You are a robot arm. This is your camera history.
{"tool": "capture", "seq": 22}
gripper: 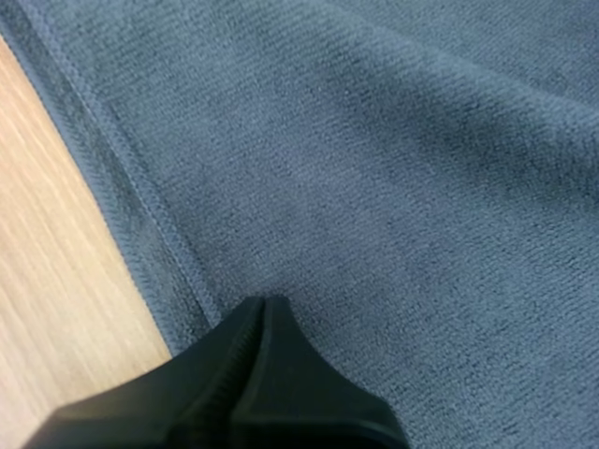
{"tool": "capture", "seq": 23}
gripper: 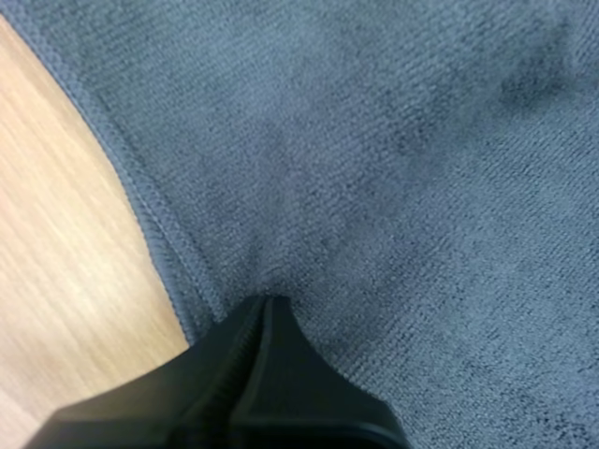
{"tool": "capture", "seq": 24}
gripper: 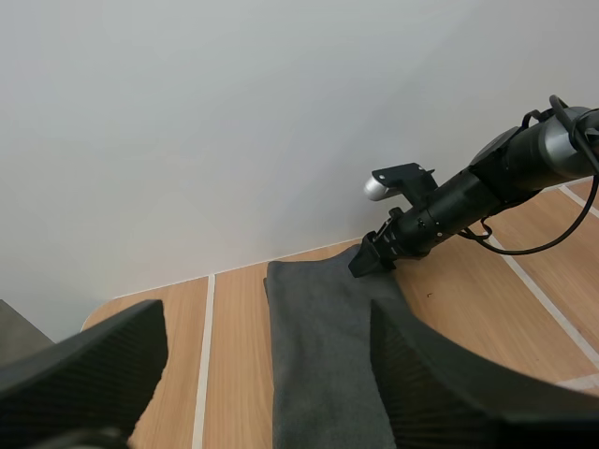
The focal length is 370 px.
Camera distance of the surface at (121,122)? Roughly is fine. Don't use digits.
forty-four centimetres
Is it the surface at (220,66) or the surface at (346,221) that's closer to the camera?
the surface at (220,66)
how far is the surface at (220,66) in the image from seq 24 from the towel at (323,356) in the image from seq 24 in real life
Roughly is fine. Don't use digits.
thirty-seven centimetres
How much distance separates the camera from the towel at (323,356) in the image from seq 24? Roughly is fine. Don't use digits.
forty-five centimetres
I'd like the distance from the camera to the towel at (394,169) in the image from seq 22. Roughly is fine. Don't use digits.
fourteen centimetres
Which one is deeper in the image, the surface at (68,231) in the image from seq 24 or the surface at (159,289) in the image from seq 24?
the surface at (159,289) in the image from seq 24
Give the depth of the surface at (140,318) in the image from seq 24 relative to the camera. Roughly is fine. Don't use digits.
ten centimetres
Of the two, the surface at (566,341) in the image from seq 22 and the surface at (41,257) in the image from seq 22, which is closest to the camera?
the surface at (41,257) in the image from seq 22
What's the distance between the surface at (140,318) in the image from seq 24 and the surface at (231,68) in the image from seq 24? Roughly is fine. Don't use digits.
thirty-eight centimetres
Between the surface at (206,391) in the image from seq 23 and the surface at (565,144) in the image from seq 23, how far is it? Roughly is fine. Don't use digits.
sixteen centimetres
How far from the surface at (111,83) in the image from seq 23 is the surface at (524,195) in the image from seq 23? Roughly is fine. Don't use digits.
sixteen centimetres
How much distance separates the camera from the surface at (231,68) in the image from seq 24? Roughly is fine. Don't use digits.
forty-two centimetres
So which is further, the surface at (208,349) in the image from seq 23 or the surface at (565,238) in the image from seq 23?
the surface at (565,238) in the image from seq 23
